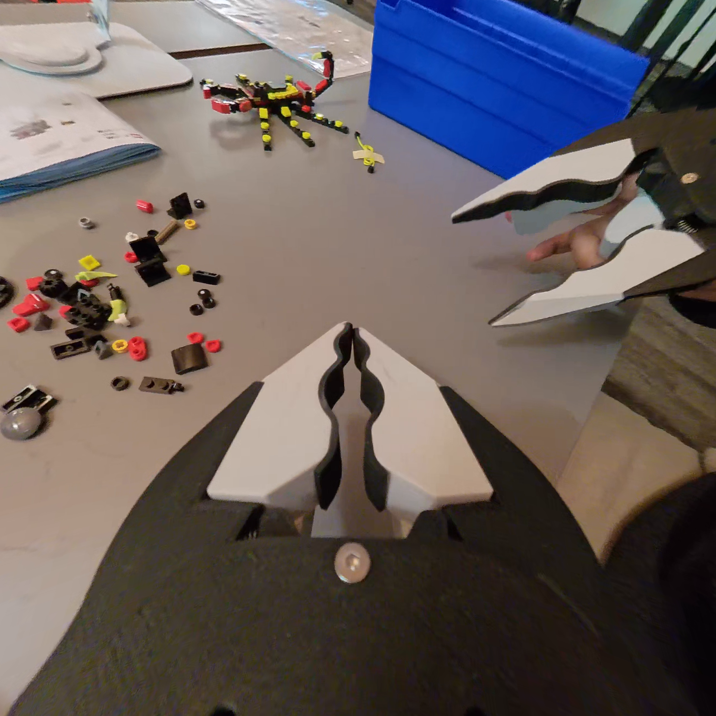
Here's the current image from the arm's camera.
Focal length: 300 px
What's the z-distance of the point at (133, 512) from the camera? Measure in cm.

Estimated at 6.1 cm.

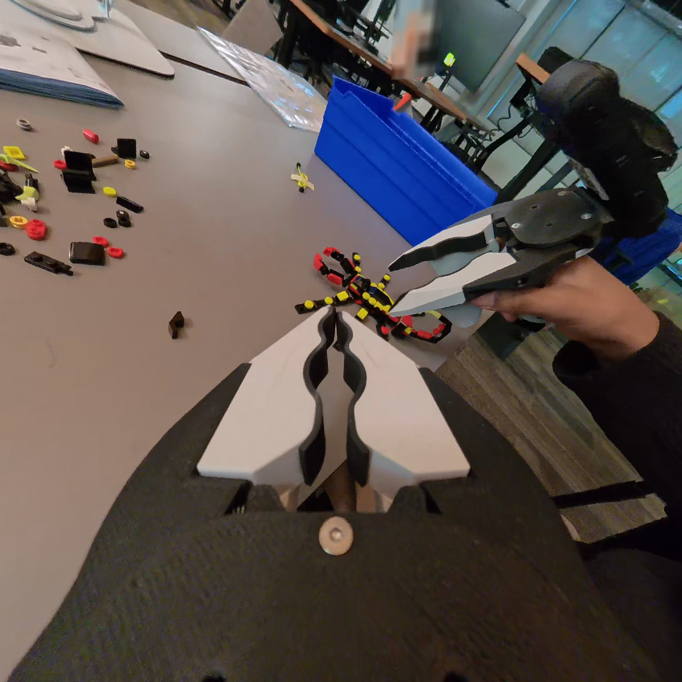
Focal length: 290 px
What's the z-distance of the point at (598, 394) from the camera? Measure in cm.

Estimated at 24.7 cm.

